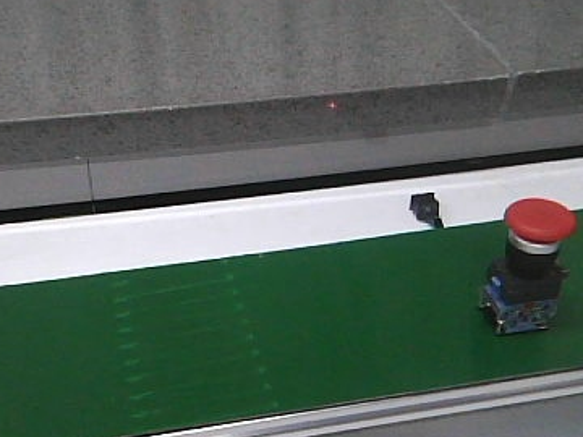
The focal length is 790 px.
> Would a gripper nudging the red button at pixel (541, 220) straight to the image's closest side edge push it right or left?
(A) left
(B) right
(B) right
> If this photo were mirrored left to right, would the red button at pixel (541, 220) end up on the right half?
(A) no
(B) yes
(A) no
